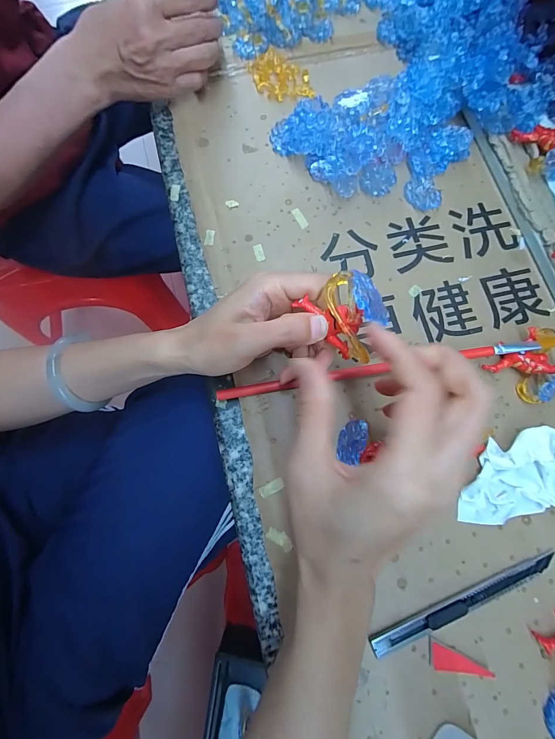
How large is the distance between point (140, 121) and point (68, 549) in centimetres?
70.7

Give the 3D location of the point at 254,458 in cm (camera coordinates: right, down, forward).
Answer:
(-1.8, 6.7, 25.1)

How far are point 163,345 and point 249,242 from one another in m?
0.13

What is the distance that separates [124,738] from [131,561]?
28.75 inches

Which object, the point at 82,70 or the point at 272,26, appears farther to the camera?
the point at 272,26

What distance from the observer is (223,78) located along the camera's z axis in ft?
1.13

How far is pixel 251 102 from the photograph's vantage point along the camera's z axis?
1.090 ft

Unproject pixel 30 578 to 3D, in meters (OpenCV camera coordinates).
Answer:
(-0.227, 0.192, 0.304)

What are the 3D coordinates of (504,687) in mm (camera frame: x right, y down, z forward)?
(146, 204, 213)

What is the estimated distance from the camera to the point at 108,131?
0.54 m

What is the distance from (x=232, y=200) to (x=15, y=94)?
8.35 inches

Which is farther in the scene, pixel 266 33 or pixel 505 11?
pixel 266 33

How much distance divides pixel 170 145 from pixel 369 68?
0.22 metres

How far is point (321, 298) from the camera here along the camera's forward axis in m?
0.21

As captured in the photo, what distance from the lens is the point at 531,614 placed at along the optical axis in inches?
8.78

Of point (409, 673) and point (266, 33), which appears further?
point (266, 33)

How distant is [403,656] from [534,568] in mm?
107

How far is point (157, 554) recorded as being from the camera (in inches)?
11.80

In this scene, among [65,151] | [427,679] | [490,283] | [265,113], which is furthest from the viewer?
[65,151]

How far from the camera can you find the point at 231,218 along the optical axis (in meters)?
0.30

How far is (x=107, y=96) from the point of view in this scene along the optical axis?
312mm

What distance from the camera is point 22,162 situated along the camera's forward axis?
31.8 centimetres

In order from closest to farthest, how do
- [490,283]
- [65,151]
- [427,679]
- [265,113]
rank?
[427,679] < [490,283] < [265,113] < [65,151]
